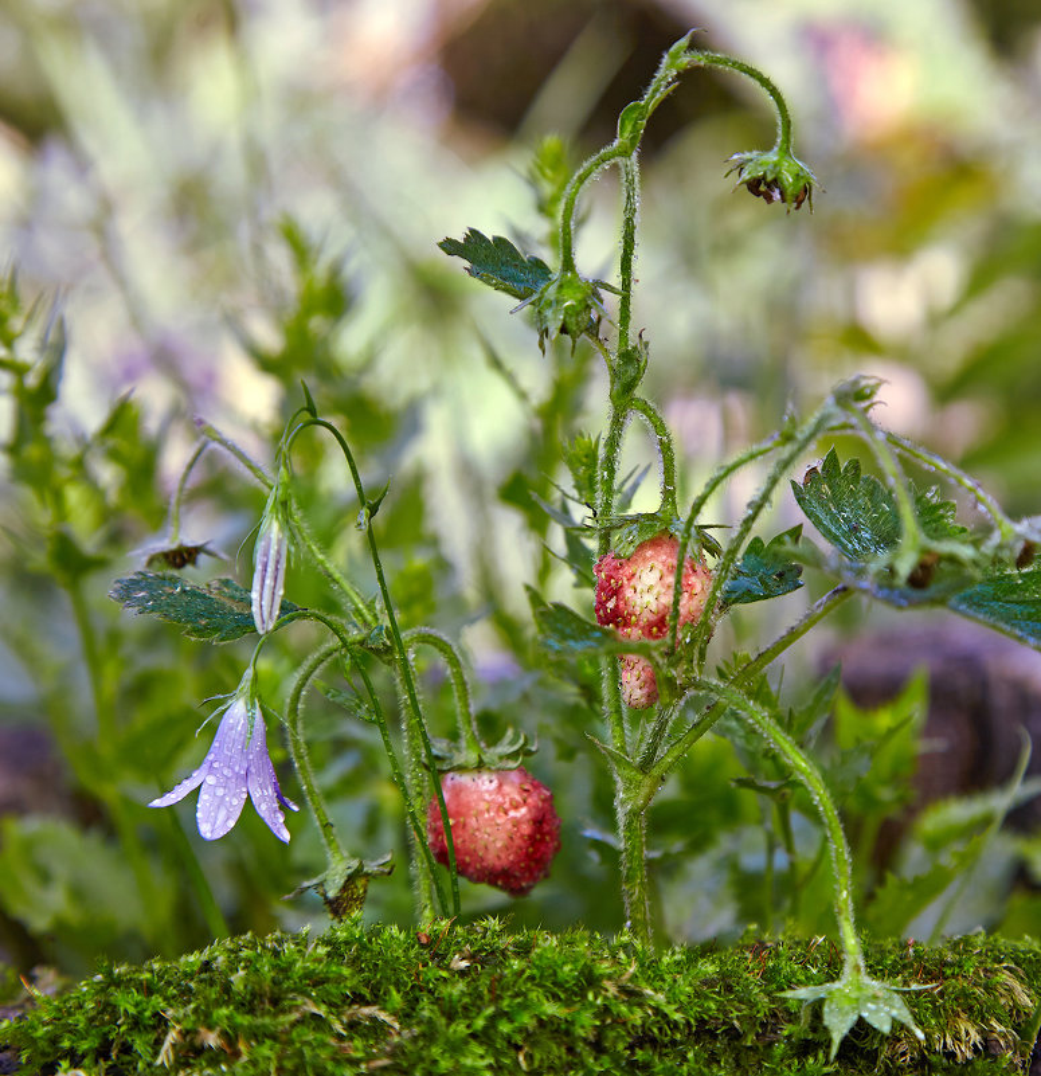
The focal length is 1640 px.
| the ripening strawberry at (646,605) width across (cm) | 1.2 |
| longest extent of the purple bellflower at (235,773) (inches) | 0.7 |
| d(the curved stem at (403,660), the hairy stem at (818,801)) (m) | 0.050 |
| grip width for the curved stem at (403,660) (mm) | 1 |
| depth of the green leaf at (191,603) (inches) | 7.6 |
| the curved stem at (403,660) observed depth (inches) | 7.6 |
